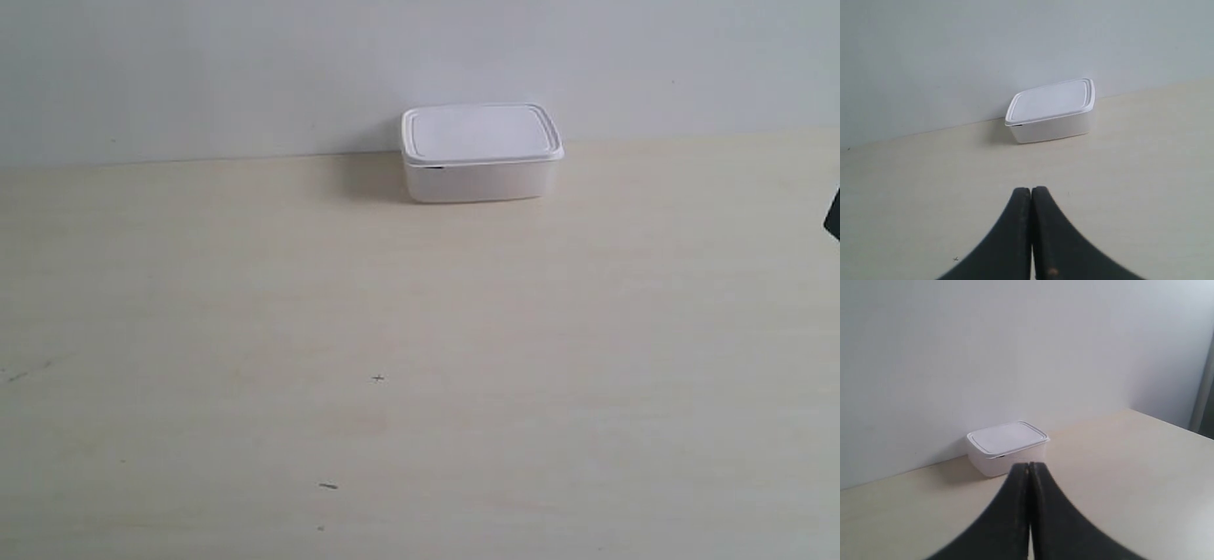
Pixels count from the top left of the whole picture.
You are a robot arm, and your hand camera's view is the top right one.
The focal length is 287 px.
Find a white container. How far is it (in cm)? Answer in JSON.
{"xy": [1051, 111], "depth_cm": 57.4}
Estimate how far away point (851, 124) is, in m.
0.882
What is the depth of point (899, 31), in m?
0.652
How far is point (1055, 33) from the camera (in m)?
0.589
